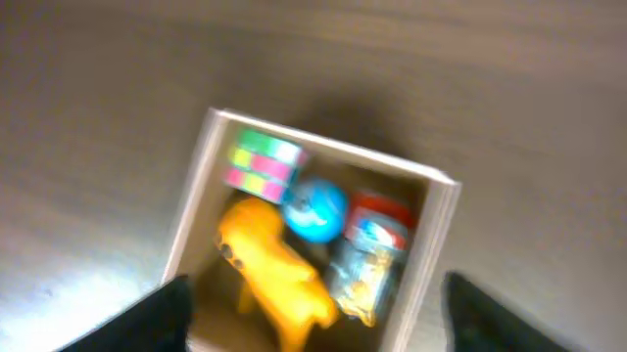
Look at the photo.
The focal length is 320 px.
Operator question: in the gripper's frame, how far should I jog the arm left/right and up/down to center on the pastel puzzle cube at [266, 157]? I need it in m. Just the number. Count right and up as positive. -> [-0.042, -0.036]
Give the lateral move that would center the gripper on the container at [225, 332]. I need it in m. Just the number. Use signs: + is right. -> -0.076
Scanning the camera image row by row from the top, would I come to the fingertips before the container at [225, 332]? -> yes
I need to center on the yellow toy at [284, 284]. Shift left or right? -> left
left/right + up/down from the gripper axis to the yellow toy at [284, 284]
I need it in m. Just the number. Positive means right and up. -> [-0.023, -0.129]
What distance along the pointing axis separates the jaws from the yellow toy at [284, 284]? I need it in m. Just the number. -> 0.139
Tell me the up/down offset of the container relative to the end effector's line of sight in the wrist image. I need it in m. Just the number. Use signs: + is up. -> -0.172
